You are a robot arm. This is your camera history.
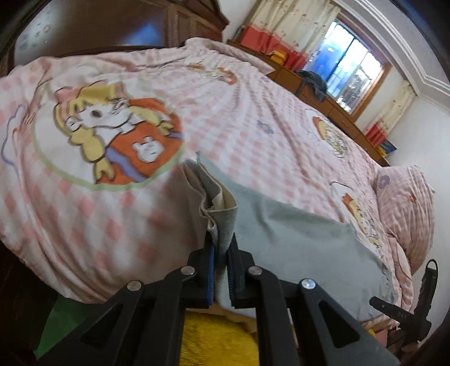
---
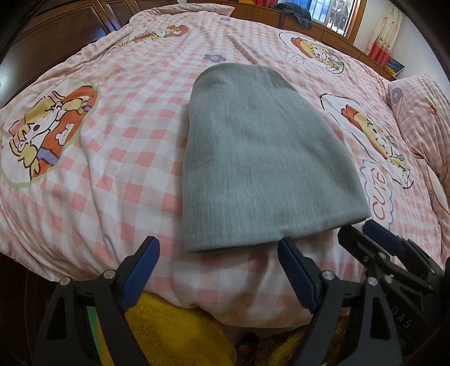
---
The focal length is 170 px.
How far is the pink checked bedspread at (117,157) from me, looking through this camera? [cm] about 15.2 centimetres
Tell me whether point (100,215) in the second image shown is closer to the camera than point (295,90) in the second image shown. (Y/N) Y
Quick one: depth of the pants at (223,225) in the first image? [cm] about 10.2 centimetres
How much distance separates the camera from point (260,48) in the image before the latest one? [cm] about 166.1 centimetres
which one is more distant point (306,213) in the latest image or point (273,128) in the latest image point (273,128) in the latest image
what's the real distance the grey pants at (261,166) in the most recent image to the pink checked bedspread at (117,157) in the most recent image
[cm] about 13.8 centimetres
